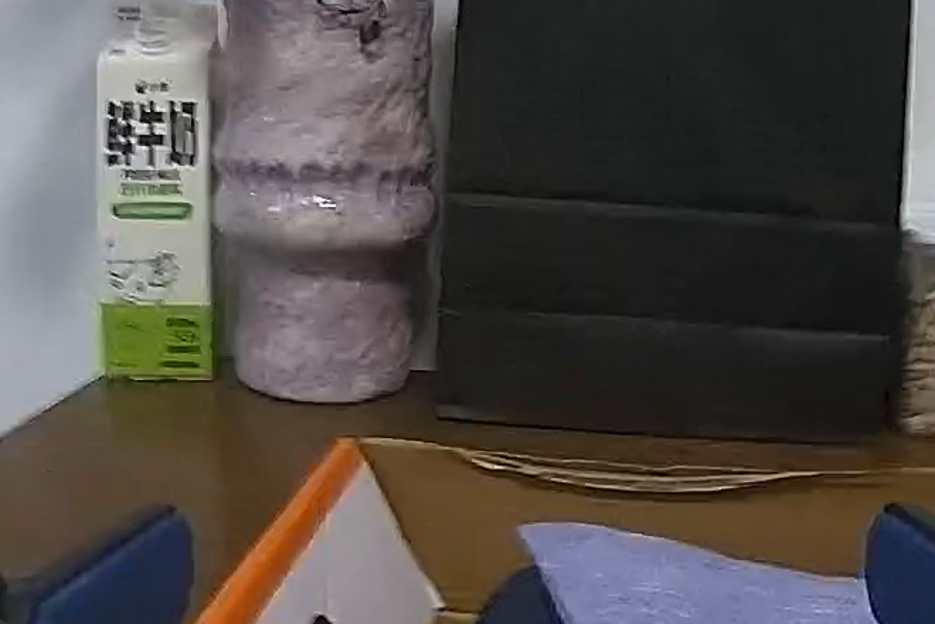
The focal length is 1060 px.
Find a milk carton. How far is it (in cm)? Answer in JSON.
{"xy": [157, 117], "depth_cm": 61.1}
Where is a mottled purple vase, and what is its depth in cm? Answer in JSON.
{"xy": [323, 78], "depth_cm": 57.0}
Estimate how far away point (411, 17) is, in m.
0.592
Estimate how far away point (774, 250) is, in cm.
56.8
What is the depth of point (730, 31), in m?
0.558
